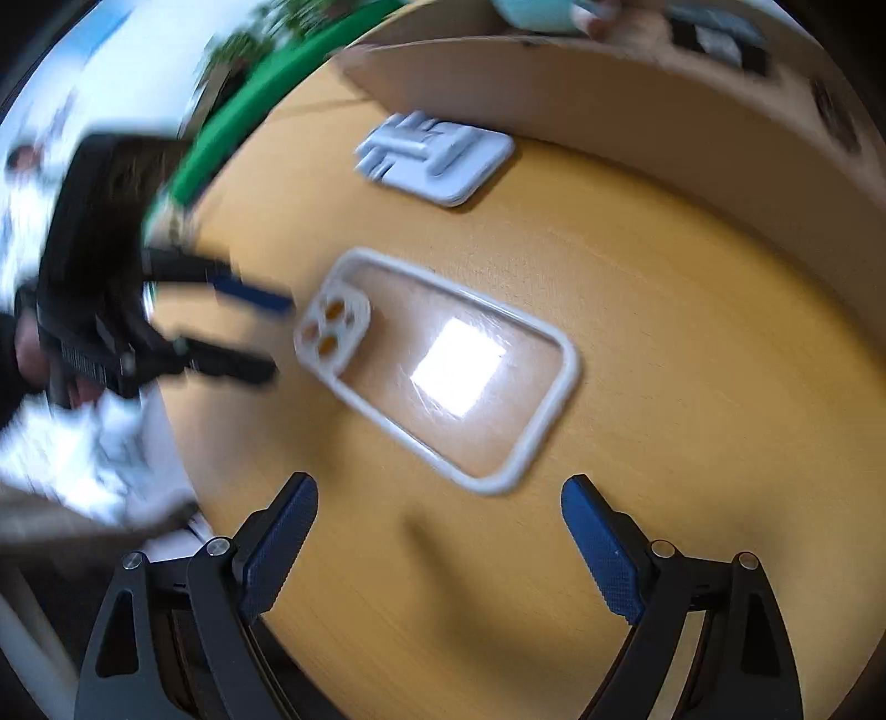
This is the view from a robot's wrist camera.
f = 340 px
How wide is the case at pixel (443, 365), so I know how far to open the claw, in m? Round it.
0.07 metres, roughly.
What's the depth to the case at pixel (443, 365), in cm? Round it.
Somewhere near 14 centimetres.
